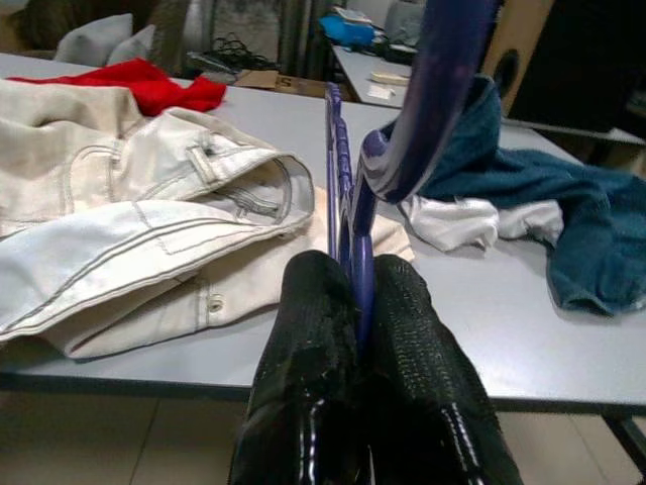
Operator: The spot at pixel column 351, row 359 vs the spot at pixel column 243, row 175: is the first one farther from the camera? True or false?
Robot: False
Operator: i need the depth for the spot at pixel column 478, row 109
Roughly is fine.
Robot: 429 mm
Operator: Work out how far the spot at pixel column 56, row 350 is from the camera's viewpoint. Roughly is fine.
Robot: 241 mm
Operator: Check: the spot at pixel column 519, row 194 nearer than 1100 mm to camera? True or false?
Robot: True
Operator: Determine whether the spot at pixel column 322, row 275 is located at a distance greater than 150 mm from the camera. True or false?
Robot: False
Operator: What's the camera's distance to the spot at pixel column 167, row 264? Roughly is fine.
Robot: 247 mm
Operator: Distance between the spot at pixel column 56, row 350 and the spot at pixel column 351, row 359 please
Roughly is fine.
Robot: 247 mm
